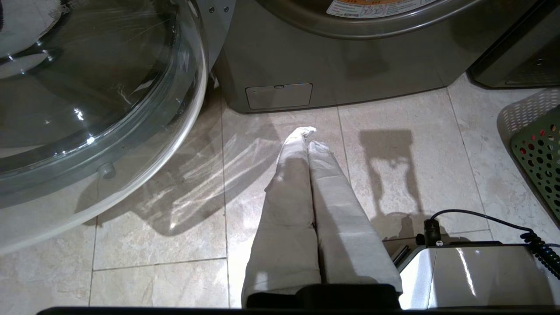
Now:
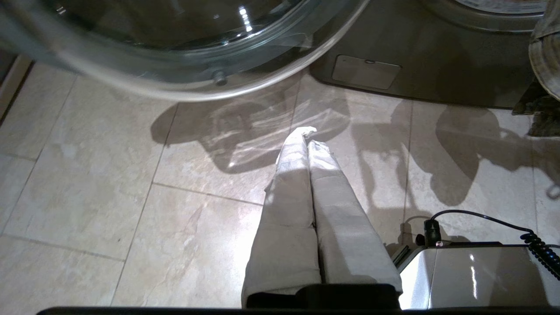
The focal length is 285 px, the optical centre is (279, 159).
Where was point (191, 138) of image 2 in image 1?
[123, 209]
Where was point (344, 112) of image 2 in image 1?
[273, 138]
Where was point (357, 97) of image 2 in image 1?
[283, 119]
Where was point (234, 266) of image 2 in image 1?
out of view
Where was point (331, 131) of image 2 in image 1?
[265, 161]
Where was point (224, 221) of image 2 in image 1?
[179, 288]
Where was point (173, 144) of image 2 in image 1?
[105, 222]
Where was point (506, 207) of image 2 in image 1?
[450, 187]
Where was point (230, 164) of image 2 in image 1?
[171, 226]
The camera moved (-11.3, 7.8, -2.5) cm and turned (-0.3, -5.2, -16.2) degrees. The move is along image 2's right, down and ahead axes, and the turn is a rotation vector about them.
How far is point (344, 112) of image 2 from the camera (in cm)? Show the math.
Same point in image 1: (273, 138)
Lens distortion: small
With the camera's turn undone = (273, 138) rotated by (0.3, 5.2, 16.2) degrees = (305, 139)
Disparity in x = 305 − 344 = -39 px
Pixels from centre = 305 − 279 = 26 px
Depth = (focal length × move right − pixels from centre × move ahead) / disparity = (285 × (-11.3) − 26 × (-2.5)) / (-39) = (-3220.5 − (-65)) / (-39) = -3155.5 / (-39) = 80.9 cm
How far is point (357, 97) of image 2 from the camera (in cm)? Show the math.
Same point in image 1: (283, 119)
Lens distortion: small
With the camera's turn undone = (283, 119) rotated by (0.3, 5.2, 16.2) degrees = (320, 124)
Disparity in x = 320 − 357 = -37 px
Pixels from centre = 320 − 279 = 41 px
Depth = (focal length × move right − pixels from centre × move ahead) / disparity = (285 × (-11.3) − 41 × (-2.5)) / (-37) = (-3220.5 − (-102.5)) / (-37) = -3118 / (-37) = 84.3 cm
